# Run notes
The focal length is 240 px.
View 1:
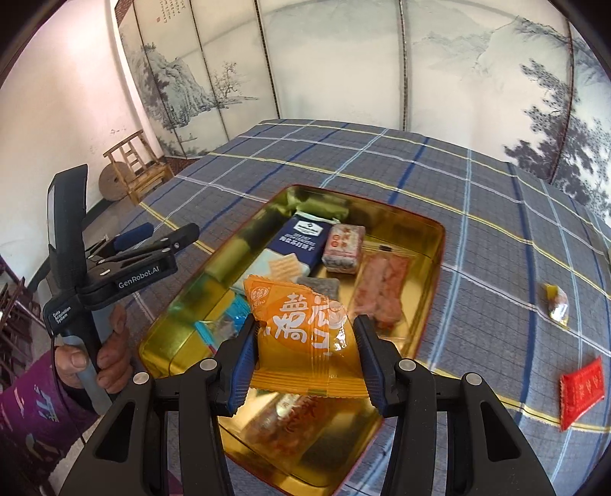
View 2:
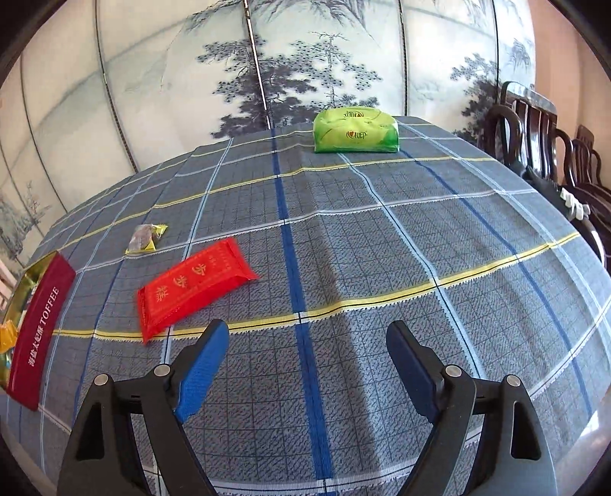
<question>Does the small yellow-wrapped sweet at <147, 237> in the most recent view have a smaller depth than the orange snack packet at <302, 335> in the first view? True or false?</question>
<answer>false</answer>
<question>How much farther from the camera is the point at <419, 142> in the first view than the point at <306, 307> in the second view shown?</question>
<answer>26.6 centimetres</answer>
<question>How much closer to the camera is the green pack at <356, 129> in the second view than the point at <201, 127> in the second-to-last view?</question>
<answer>88.3 centimetres</answer>
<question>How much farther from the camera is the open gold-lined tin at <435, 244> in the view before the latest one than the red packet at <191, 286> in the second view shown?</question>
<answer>2.8 centimetres</answer>
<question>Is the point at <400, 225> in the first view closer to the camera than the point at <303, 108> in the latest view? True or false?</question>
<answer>true</answer>
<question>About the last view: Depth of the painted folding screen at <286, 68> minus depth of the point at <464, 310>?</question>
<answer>37.4 centimetres</answer>
